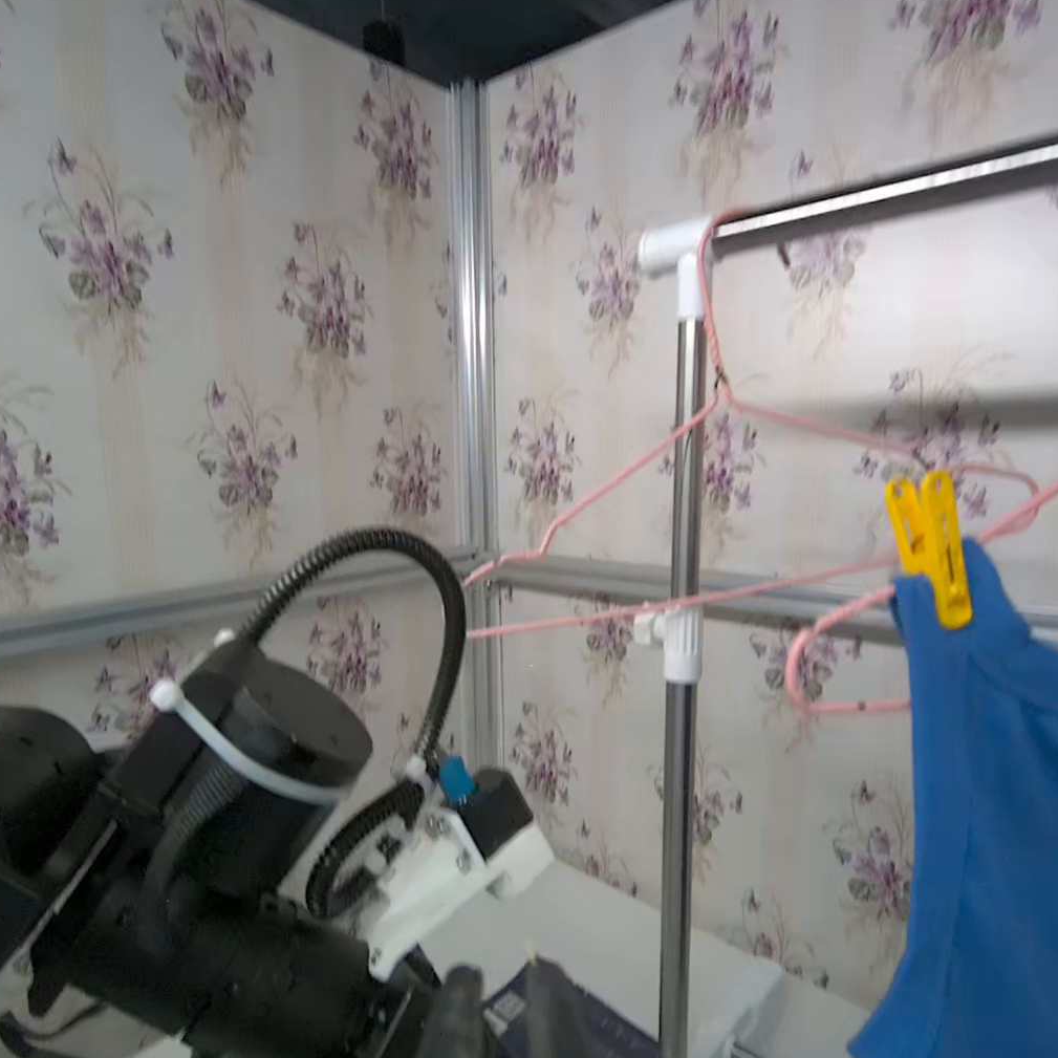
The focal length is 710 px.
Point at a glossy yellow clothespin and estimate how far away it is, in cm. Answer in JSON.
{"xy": [921, 502], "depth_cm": 26.8}
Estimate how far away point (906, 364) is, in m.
0.64
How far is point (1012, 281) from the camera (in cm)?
58.4
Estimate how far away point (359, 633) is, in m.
0.89
